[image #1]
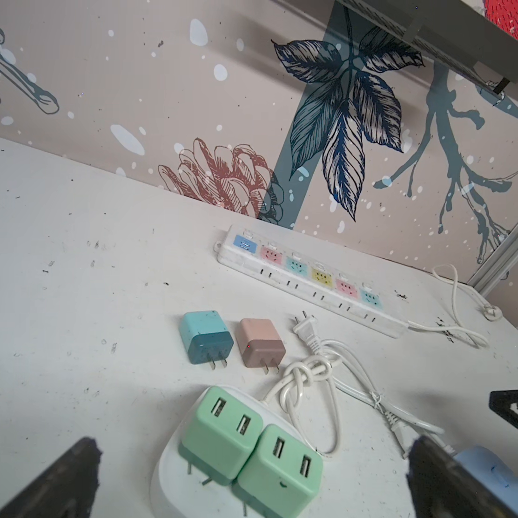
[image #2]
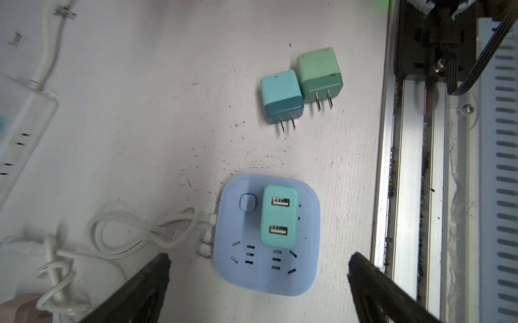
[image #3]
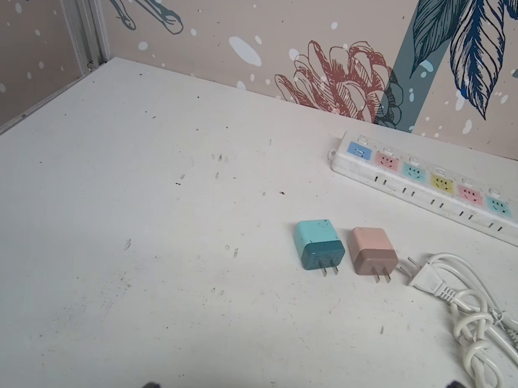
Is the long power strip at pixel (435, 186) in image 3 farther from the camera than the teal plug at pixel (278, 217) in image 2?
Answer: Yes
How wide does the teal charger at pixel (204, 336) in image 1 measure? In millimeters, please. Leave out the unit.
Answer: 46
